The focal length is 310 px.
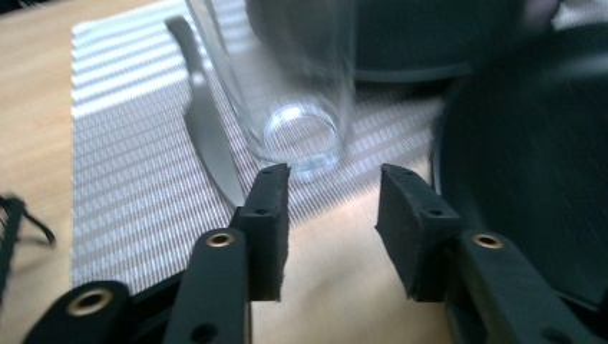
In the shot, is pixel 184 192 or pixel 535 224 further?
pixel 184 192

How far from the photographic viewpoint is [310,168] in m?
0.169

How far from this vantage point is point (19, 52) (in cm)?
30.2

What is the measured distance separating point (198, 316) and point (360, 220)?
10.8cm

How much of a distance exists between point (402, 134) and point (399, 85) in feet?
0.145

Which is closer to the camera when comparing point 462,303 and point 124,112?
point 462,303

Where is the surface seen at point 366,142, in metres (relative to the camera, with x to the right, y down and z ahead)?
(0.035, -0.017, 0.177)

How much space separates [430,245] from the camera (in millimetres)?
73

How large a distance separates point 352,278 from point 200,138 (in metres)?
0.119

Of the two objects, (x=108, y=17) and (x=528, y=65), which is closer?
(x=528, y=65)

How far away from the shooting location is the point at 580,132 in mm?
138

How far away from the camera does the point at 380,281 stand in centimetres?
12.8

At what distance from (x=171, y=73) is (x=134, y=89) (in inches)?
1.19

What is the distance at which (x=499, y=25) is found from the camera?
0.701ft

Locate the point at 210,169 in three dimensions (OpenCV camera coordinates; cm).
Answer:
(-5.2, -0.1, 17.1)

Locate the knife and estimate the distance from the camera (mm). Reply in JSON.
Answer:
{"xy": [208, 129], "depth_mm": 192}

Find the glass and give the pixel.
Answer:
(290,79)

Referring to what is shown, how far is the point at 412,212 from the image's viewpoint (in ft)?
0.253

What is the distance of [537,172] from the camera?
0.130 m
